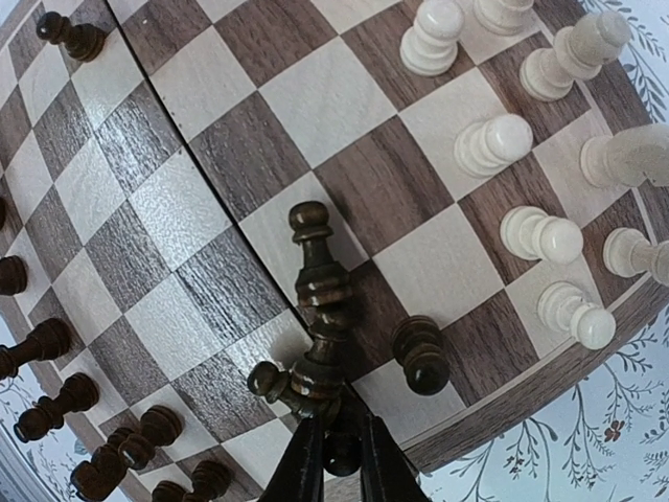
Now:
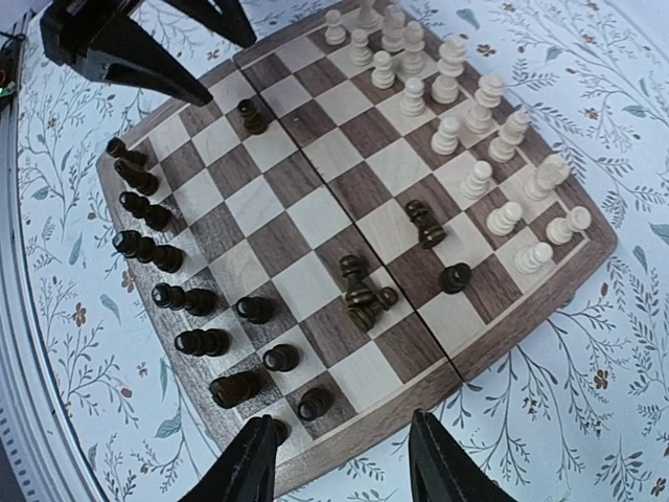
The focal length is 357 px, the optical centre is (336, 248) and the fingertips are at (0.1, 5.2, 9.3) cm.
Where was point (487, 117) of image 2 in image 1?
[525, 7]
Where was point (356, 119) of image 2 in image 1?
[249, 6]
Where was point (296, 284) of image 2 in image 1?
[157, 328]
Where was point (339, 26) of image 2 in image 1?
out of view
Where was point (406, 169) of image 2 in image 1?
[342, 108]
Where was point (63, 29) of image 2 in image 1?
out of view
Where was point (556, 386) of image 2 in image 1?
[555, 442]
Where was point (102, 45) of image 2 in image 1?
out of view
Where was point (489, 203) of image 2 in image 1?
[511, 188]
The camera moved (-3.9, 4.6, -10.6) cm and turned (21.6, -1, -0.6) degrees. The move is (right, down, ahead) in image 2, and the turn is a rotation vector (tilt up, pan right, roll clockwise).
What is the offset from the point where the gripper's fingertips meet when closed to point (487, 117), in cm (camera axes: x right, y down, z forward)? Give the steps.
In image 1: (525, 7)
Lens distortion: too large to triangulate
Estimated depth: about 20.0 cm
Right of the camera: about 9.5 cm
Down from the camera: about -8.2 cm
Offset = (right, down, depth) - fingertips = (9.5, -8.2, 20.0) - (0.1, 5.2, 9.3) = (9.4, -13.4, 10.7) cm
Between the fingers? no
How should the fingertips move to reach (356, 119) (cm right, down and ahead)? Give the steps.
In image 1: (249, 6)
Lens distortion: too large to triangulate
Estimated depth: about 22.4 cm
Right of the camera: about 1.4 cm
Down from the camera: about -8.4 cm
Offset = (right, down, depth) - fingertips = (1.4, -8.4, 22.4) - (0.1, 5.2, 9.3) = (1.3, -13.6, 13.1) cm
Between the fingers? no
